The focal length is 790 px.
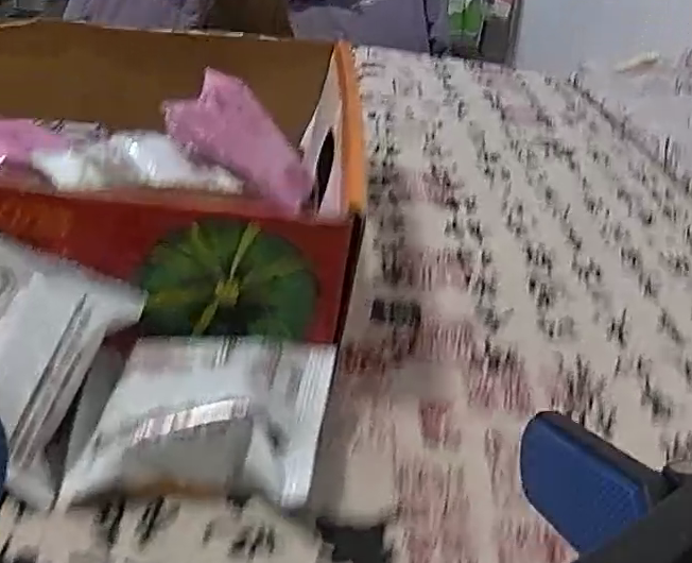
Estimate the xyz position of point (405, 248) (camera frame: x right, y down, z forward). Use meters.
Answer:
(0.028, -0.016, 0.374)

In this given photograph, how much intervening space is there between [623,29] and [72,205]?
1.369m

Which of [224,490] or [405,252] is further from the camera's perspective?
[405,252]

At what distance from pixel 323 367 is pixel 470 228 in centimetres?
17.7

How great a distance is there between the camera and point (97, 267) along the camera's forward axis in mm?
235

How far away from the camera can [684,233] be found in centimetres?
43.5

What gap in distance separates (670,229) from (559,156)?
109 mm

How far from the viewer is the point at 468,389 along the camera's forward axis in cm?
28.2

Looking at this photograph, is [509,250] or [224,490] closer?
[224,490]

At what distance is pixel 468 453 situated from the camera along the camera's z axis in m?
0.251

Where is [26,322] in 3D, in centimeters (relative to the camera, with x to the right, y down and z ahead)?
(-8.8, 1.2, 20.5)

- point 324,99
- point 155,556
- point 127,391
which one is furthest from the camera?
point 324,99

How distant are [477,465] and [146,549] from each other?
4.20 inches

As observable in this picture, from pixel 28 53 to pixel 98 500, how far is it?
30.4cm

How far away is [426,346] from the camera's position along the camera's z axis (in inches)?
11.93

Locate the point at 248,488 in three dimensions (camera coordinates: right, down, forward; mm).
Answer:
(-27, 59, 220)

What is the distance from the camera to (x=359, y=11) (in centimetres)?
117.7

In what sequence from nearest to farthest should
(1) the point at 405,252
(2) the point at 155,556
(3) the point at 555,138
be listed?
1. (2) the point at 155,556
2. (1) the point at 405,252
3. (3) the point at 555,138

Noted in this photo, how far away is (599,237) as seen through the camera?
414 mm

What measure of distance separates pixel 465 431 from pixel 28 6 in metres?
4.009

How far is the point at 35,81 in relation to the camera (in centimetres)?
42.5

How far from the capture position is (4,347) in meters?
0.202

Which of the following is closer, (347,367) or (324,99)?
(347,367)
